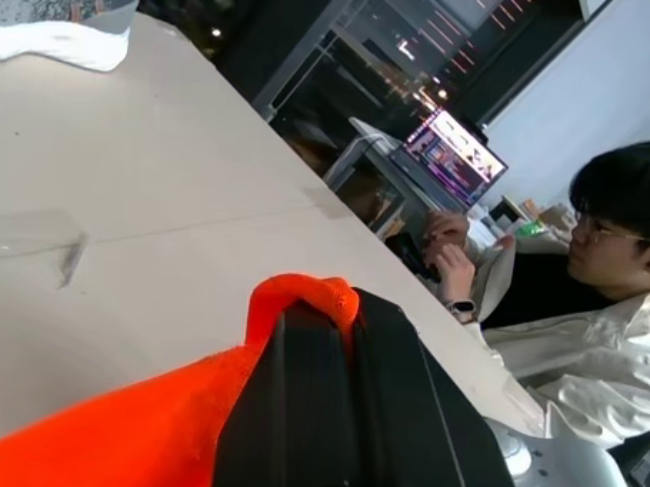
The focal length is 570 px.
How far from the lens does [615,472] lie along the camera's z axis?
0.909 feet

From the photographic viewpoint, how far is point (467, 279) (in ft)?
3.00

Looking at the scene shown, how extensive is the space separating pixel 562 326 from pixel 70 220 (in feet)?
2.73

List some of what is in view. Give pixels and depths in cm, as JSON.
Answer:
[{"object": "seated person", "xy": [625, 309], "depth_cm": 92.1}]

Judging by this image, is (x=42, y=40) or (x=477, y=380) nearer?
(x=42, y=40)

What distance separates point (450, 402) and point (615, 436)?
94.1 centimetres

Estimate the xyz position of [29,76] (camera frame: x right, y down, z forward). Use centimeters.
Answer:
(-23.6, -13.4, 43.6)

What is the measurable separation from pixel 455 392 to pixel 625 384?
0.94m

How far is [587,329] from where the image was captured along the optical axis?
36.48 inches

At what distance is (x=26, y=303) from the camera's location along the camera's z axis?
26.8 cm

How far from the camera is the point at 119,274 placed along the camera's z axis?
33.4 cm

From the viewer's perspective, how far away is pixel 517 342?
0.97m

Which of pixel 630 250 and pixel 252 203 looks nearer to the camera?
pixel 252 203

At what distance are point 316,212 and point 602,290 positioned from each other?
54.6 cm

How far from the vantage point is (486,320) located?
40.21 inches

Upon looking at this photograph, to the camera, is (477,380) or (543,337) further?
(543,337)

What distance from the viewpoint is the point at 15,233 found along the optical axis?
29.8 cm

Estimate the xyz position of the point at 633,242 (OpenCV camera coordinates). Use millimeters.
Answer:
(472, -1, 899)
